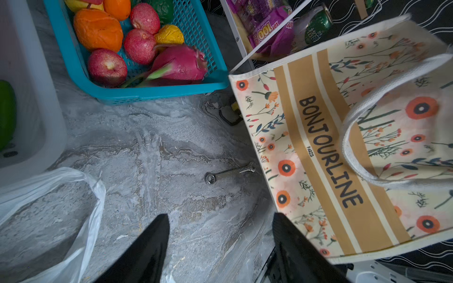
1. Work out how much the end effector should move sideways and vertically to point at the green drink can.
Right by 22.0 centimeters / up by 13.6 centimeters
2. How far does the hand need to go straight ahead to be even with the green drink can?
About 36.8 centimeters
3. how far do I still have to push forward to be even with the white basket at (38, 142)
About 6.6 centimeters
4. How far do I need to slide sideways to line up with the white basket?
Left by 16.7 centimeters
5. How big a vertical shift, in the gripper frame, aims the gripper at the white basket?
Up by 1.5 centimeters
